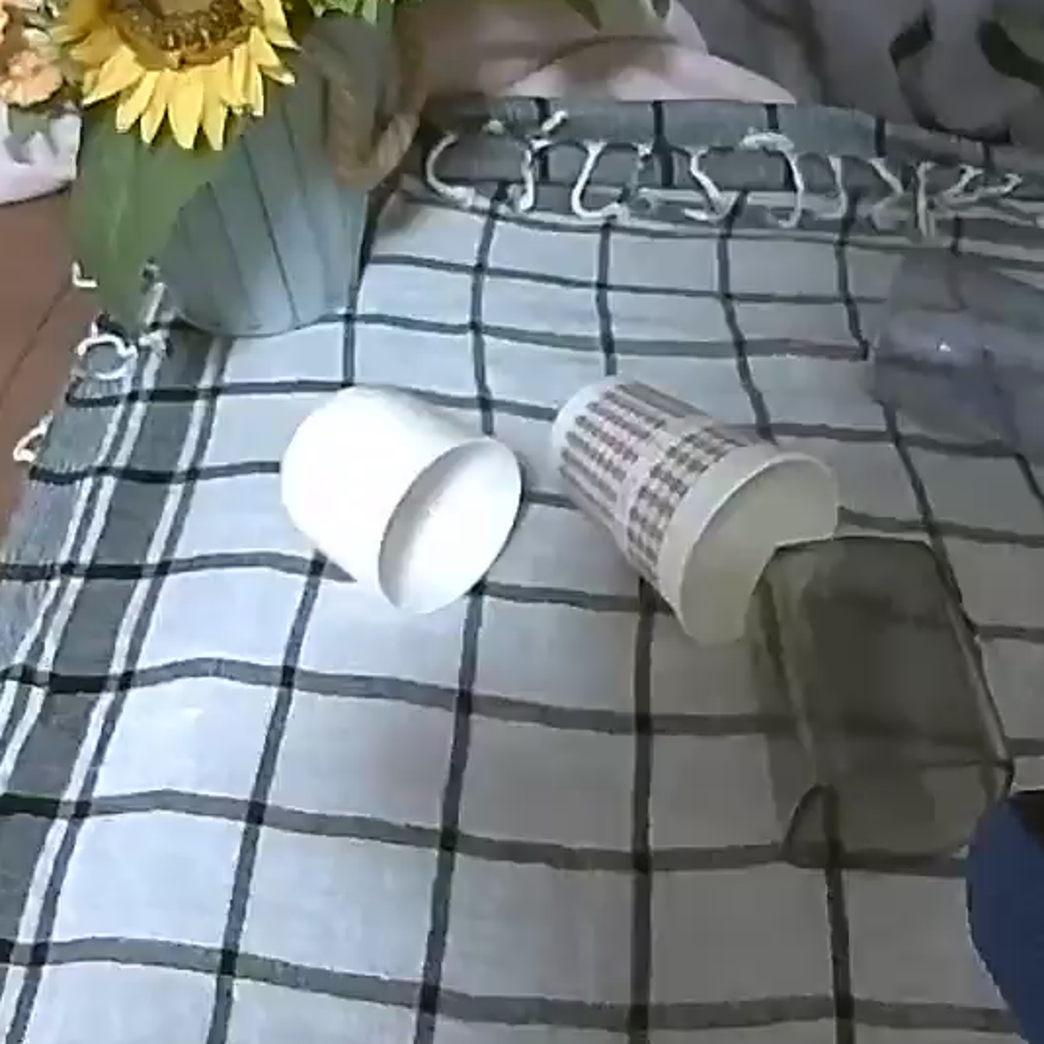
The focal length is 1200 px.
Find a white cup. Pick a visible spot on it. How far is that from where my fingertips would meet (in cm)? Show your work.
Where the fingertips would meet: at (474, 773), depth ≈ 13.1 cm
White cup: at (397, 486), depth ≈ 38.1 cm
Ahead = object depth - fingertip depth = 38.1 - 13.1 = 25.0 cm
Right of the fingertips ≈ -2.5 cm
Down from the fingertips ≈ -2.6 cm
Total distance = sqrt(ahead^2 + right^2 + down^2) = sqrt(25.0^2 + (-2.5)^2 + (-2.6)^2) = 25.3 cm
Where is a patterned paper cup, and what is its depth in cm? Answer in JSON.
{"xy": [689, 496], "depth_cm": 37.4}
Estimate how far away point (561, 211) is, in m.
0.616
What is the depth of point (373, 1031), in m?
0.302
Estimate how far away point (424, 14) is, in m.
0.571
